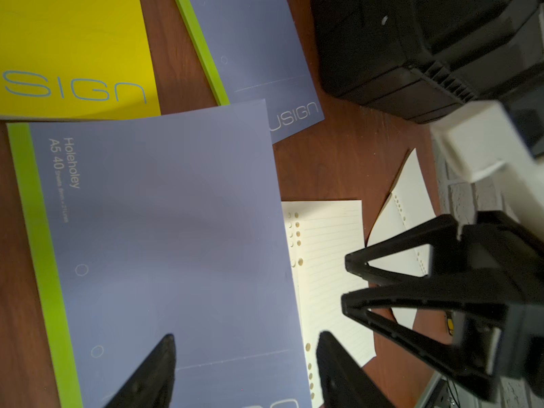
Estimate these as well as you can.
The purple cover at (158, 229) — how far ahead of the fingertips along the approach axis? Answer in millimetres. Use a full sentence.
Projected onto the approach axis, the distance from the fingertips to the purple cover at (158, 229) comes to 81 mm.

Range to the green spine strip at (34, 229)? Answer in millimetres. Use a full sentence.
From the lens, the green spine strip at (34, 229) is about 130 mm away.

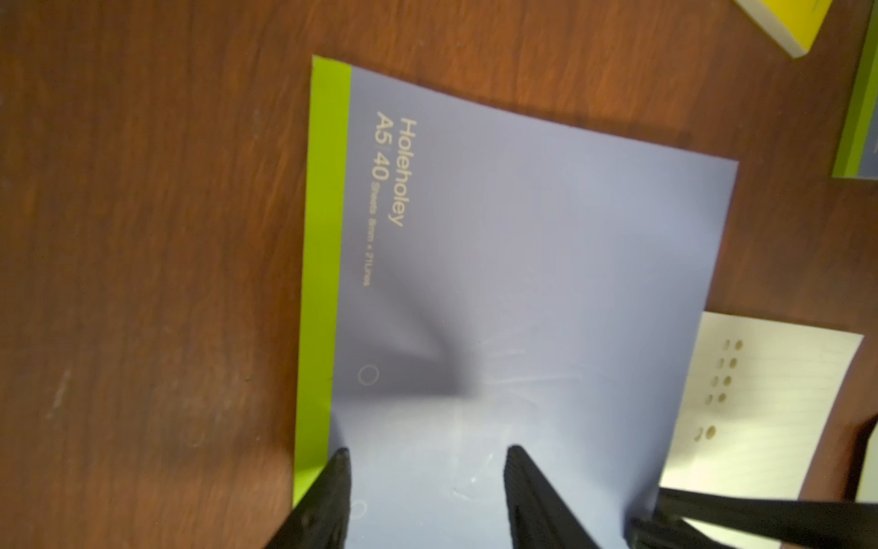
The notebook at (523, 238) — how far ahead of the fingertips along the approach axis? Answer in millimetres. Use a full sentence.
Projected onto the approach axis, the distance from the fingertips to the notebook comes to 42 mm.

